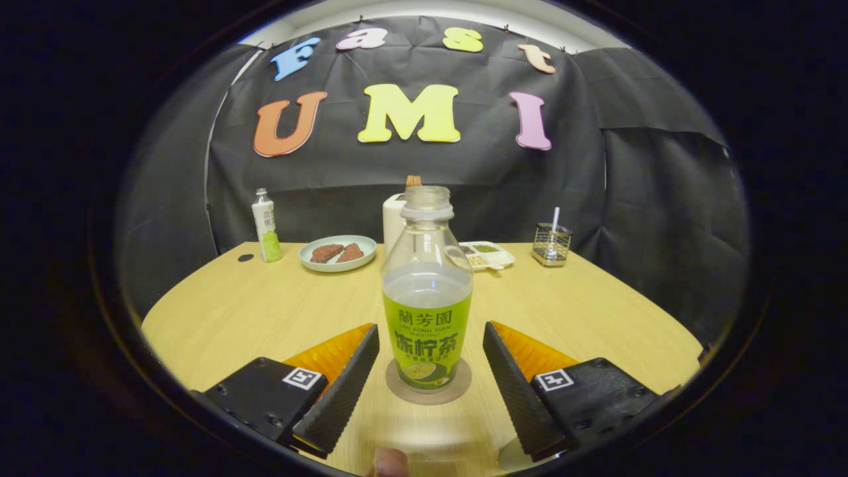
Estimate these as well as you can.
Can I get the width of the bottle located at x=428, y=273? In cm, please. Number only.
6
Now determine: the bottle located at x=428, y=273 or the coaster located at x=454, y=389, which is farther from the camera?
coaster
